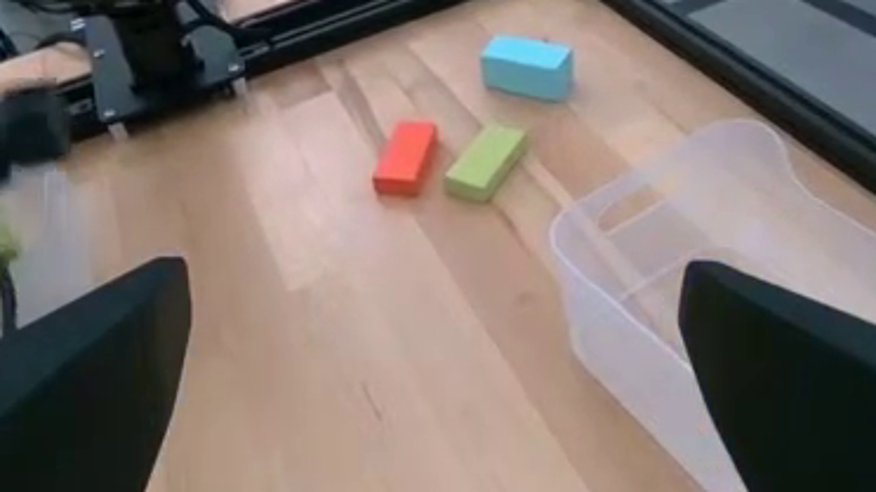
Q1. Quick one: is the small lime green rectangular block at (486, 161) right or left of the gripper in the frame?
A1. right

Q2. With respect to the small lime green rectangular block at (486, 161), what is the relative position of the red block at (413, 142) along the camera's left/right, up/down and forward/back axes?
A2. left by 4.6 cm, up by 1.3 cm, forward by 2.5 cm

